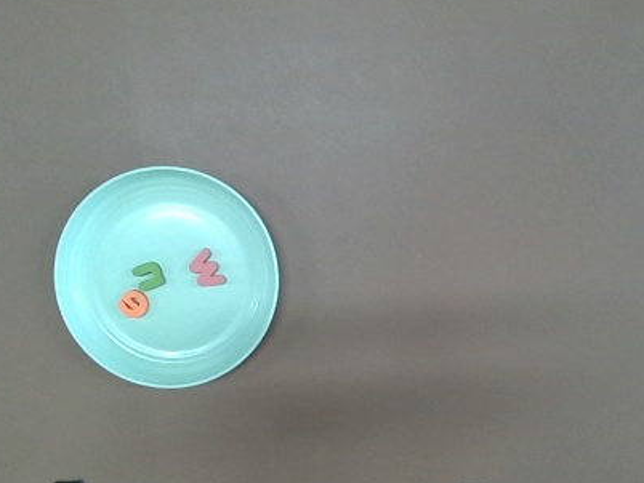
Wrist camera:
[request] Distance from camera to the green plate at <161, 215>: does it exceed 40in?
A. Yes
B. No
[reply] B
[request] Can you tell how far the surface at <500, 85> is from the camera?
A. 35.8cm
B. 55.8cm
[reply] B
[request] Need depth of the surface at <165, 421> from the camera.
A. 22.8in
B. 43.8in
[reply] A
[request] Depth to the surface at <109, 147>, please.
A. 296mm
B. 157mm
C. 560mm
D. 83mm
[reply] C
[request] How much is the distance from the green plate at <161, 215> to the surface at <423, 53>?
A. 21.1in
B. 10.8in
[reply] B
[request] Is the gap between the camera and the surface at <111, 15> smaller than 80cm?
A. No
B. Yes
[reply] B
